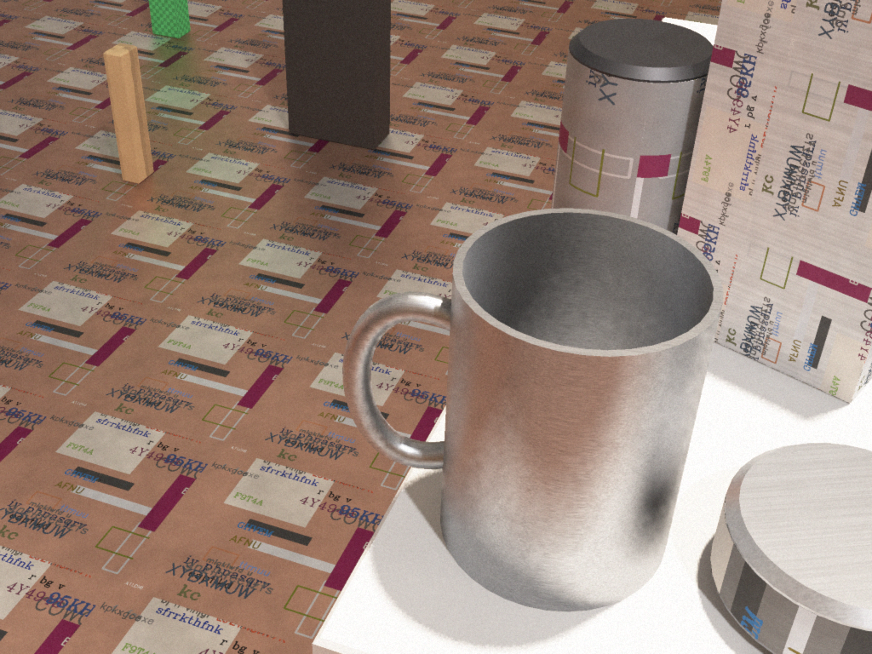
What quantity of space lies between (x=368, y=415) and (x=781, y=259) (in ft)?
0.642

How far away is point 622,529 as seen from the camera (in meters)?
0.346

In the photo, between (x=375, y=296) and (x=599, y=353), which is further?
(x=375, y=296)

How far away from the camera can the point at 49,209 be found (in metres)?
2.186

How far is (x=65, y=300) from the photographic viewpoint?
6.319ft

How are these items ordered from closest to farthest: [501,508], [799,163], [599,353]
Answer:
[599,353]
[501,508]
[799,163]

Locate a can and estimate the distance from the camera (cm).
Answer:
(630, 118), 45.4 cm

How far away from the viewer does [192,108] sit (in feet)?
8.523

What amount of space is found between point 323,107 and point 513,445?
7.169ft

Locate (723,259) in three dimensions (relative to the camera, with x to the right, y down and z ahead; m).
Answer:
(0.127, -0.030, 0.472)

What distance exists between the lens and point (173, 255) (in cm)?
205.8

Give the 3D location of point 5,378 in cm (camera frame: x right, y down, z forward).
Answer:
(-70.1, 8.4, 174.1)

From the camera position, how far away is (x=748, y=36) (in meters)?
0.419

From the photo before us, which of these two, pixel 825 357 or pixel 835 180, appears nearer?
pixel 835 180

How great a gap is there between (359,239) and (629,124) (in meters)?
1.693

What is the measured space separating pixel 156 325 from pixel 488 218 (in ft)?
2.376

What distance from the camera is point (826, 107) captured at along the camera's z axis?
1.349 feet

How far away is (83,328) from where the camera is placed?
185.9cm
